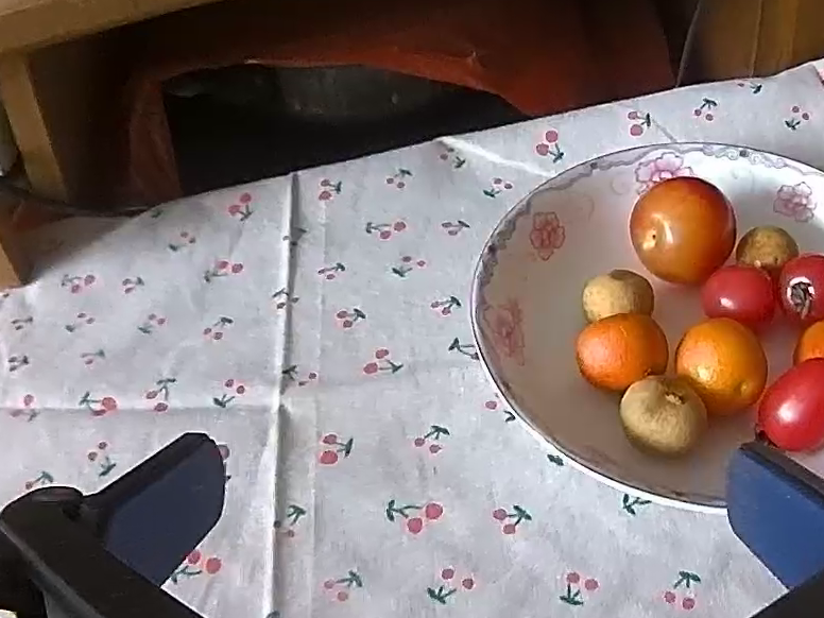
Tell me which of the cherry tomato located at x=803, y=409 and the cherry-print cloth is more distant from the lens. Reply in plain English.
Of the cherry tomato located at x=803, y=409 and the cherry-print cloth, the one sitting further away is the cherry-print cloth.
I need the width of the large tomato located at x=685, y=222. Reply in plain English.
The breadth of the large tomato located at x=685, y=222 is about 0.043 meters.
Q: distance between the cherry-print cloth located at x=284, y=318 and the cherry tomato located at x=803, y=409? Reply in plain English.
As the crow flies, the cherry-print cloth located at x=284, y=318 to the cherry tomato located at x=803, y=409 is 0.212 meters.
Estimate depth: the large tomato located at x=685, y=222. Reply in plain English.
The depth at the large tomato located at x=685, y=222 is 0.301 meters.
Can I get the width of the small orange located at x=620, y=352? Reply in plain English.
The small orange located at x=620, y=352 has a width of 0.032 meters.
What is the distance between the camera and the small orange located at x=620, y=352? Reply in plain English.
The small orange located at x=620, y=352 appears at a camera distance of 0.267 meters.
